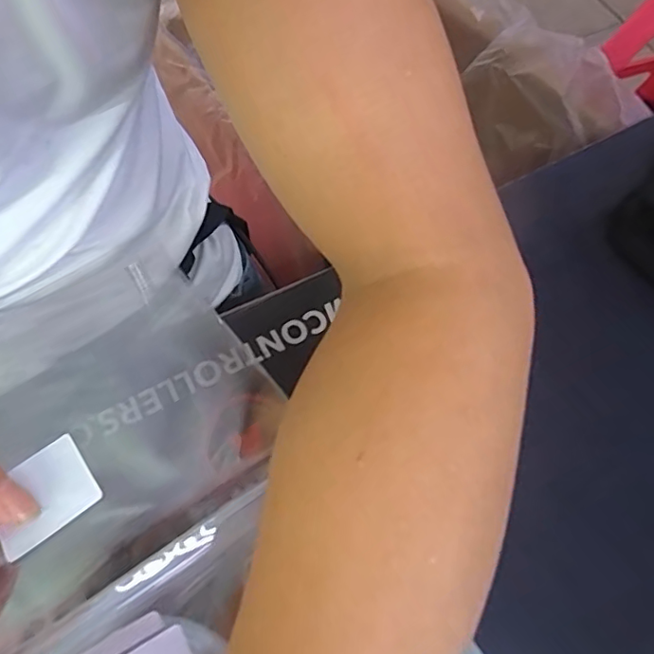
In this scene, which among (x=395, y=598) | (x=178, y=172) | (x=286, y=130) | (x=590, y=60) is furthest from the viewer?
(x=590, y=60)

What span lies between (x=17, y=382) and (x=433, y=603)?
310 mm

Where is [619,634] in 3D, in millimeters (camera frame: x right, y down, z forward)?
(127, 134, 284)

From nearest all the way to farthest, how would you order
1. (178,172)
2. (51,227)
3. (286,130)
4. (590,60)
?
(286,130)
(51,227)
(178,172)
(590,60)

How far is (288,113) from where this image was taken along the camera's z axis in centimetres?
18.5

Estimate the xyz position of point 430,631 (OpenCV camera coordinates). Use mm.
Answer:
(26, 79, 163)

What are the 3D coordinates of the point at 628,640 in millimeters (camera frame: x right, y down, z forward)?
(130, 135, 282)

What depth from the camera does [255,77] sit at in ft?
0.597

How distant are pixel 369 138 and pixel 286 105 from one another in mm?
31

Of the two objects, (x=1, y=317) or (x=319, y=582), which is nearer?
(x=319, y=582)

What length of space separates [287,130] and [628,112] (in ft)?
2.111

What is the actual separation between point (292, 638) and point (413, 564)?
37 millimetres

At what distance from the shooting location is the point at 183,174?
1.277ft

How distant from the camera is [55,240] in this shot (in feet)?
0.989

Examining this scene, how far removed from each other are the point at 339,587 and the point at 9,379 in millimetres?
289

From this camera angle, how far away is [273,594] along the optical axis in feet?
0.543

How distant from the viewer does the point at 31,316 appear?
1.052 feet

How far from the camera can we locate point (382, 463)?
17.0 centimetres

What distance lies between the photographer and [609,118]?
0.696 metres

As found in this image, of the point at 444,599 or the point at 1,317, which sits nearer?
the point at 444,599

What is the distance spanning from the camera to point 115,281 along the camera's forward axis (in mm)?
333

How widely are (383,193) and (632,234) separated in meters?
0.220
